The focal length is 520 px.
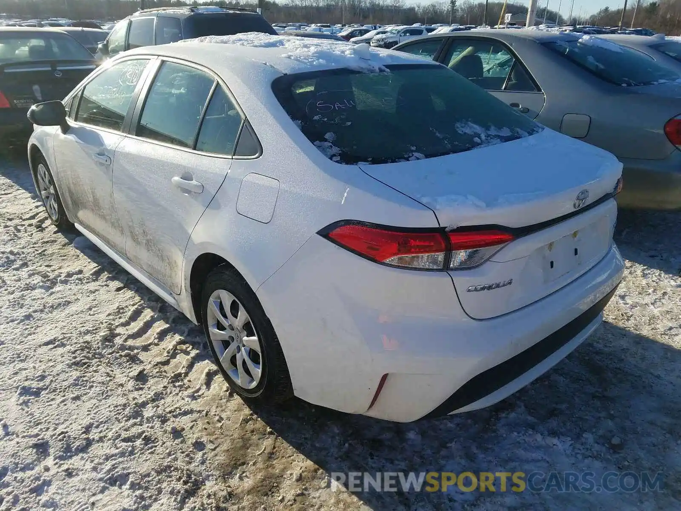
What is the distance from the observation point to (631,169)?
4078mm

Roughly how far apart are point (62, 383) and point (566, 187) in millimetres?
2589

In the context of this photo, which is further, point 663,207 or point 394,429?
point 663,207

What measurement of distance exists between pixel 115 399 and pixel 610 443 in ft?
7.71

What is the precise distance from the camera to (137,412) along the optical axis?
2484 mm

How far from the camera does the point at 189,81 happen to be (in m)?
2.73

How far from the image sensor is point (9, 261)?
4.04 m

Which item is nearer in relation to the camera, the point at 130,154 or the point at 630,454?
the point at 630,454

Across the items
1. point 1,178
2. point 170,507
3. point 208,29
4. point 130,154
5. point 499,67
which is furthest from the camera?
point 208,29

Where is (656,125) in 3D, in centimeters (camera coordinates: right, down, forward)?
(242, -99, 395)

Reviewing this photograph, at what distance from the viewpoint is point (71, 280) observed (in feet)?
12.3

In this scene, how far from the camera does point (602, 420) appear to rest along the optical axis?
8.05 ft

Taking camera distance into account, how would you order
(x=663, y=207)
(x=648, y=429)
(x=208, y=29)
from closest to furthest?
(x=648, y=429)
(x=663, y=207)
(x=208, y=29)

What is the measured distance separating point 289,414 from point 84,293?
1.93 meters

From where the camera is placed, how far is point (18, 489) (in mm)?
2092

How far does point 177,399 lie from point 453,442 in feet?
4.44

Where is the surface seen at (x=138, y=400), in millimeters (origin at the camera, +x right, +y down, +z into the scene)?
(-1003, 718, 2564)

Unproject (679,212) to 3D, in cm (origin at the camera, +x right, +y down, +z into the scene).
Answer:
(329, -42, 502)

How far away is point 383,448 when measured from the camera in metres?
2.31

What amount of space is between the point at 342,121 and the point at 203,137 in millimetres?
739

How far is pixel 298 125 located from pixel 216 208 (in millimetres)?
528

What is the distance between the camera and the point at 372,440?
92.6 inches
